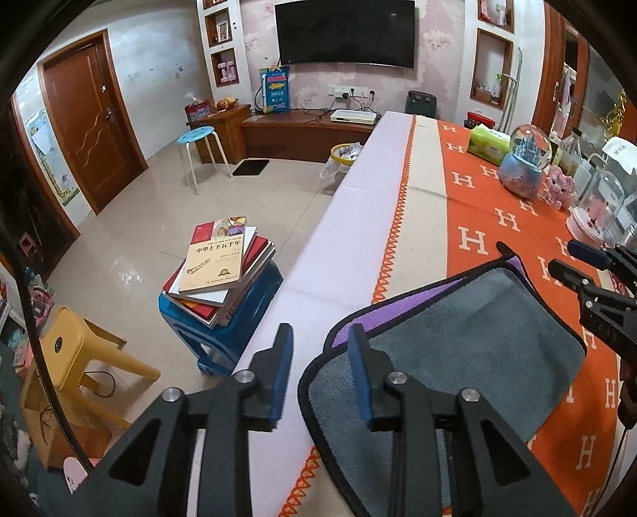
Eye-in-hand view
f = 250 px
The estimated depth of the point at [379, 82] from the camera is 1.5 m.
From the viewpoint of this photo, the low wooden cabinet at pixel [306, 128] is 1.7 m away.
Comparing the table at pixel [422, 168] with the tiled floor at pixel [132, 239], the nearer to the camera is the table.
The camera's distance to the towel at pixel [469, 338] comes out to 0.2 m.
The point at [346, 92] appears at a camera distance of 1.6 m.
